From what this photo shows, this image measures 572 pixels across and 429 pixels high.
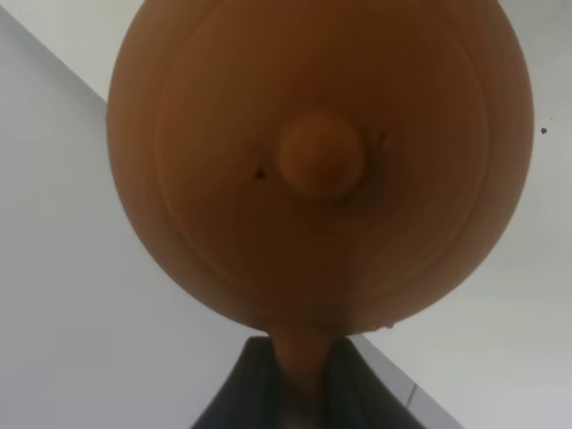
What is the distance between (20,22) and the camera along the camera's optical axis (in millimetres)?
324

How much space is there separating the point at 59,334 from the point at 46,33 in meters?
0.190

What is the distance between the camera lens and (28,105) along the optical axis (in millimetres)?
351

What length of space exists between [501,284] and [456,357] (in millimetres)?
69

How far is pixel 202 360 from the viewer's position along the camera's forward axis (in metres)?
0.396

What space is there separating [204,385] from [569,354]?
242 mm

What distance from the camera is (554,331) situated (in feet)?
0.941

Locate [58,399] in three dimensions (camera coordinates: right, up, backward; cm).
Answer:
(-14.9, -12.3, -36.2)

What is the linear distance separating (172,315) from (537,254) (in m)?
0.240

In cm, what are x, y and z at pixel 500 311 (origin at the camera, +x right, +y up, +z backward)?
(11.5, -5.3, -29.4)

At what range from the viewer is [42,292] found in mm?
359

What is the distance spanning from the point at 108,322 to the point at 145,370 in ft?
0.144

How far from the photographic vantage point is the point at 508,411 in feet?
1.113

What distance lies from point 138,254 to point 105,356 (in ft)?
0.238

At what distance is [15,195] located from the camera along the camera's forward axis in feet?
1.158

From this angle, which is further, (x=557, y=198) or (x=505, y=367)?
(x=505, y=367)

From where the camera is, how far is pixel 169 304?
1.257 feet

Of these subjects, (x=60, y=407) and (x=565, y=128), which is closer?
(x=565, y=128)

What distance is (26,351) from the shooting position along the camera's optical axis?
14.03 inches

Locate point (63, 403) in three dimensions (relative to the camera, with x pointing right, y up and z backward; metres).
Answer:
(-0.147, -0.127, -0.363)

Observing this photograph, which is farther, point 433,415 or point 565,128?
point 433,415
